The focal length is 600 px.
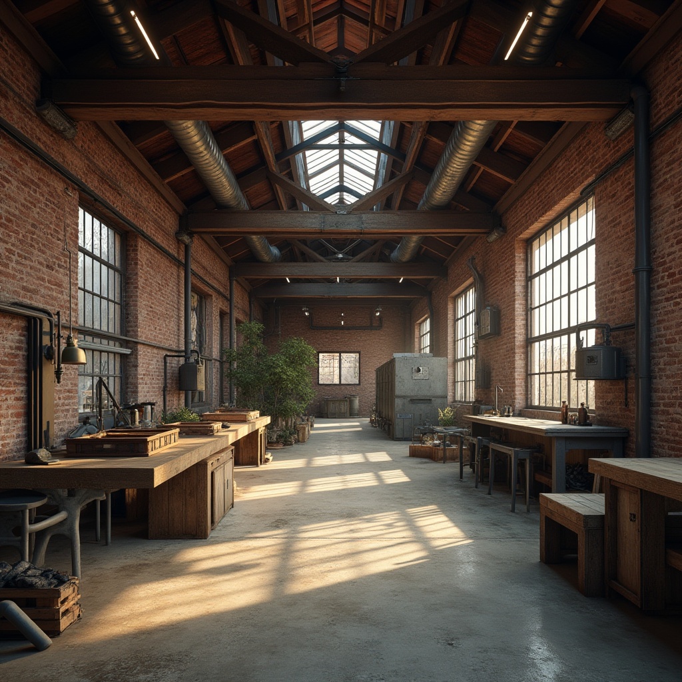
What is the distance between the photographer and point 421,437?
43.3 ft

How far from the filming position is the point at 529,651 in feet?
10.2

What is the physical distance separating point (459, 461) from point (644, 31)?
6.03 meters

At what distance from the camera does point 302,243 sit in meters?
16.0

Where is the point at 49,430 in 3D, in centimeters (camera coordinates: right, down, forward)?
(-279, 86, 570)

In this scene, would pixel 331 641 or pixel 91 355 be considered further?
pixel 91 355

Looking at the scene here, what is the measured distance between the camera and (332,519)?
6234mm

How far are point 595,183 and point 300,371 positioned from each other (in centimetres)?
814

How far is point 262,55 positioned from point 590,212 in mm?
4858

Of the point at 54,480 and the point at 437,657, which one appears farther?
the point at 54,480

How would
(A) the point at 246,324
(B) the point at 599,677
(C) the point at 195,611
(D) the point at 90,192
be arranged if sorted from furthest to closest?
(A) the point at 246,324
(D) the point at 90,192
(C) the point at 195,611
(B) the point at 599,677

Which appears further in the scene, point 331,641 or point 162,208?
point 162,208

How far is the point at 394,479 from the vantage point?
8844mm

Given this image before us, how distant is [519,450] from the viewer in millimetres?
6828

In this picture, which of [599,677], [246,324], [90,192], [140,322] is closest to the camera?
[599,677]

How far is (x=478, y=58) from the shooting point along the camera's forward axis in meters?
7.39

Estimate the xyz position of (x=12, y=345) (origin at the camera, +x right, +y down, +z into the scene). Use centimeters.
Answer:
(-292, 4, 530)

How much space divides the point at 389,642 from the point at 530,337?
24.2 ft

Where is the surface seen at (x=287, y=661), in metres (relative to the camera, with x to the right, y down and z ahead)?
(-0.27, 1.60, 2.98)

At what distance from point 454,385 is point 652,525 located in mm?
12295

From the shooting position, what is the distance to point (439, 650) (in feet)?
10.2

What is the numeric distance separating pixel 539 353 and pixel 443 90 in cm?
481

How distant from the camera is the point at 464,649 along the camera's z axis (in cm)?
313
